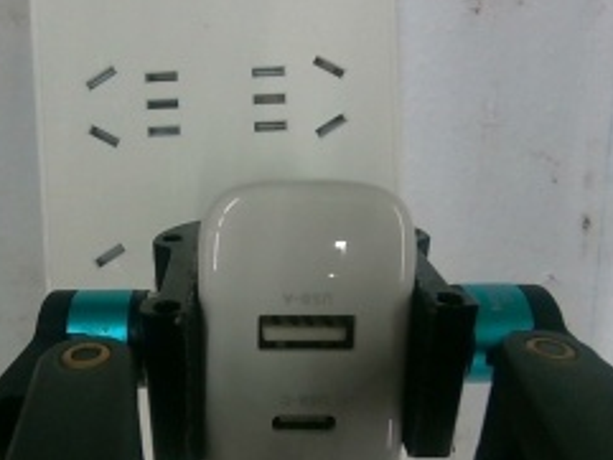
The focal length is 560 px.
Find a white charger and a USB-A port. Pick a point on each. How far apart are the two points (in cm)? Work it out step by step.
White charger: at (306, 252), depth ≈ 8.7 cm
USB-A port: at (291, 331), depth ≈ 8.9 cm
Gap in the image plane ≈ 1.3 cm
Depth gap = 8.9 - 8.7 = 0.2 cm
Total distance = sqrt(gap in the image plane^2 + depth gap^2) = sqrt(1.3^2 + 0.2^2) = 1.3 cm
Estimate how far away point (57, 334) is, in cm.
8.7
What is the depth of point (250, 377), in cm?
9.1
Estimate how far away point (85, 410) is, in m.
0.065
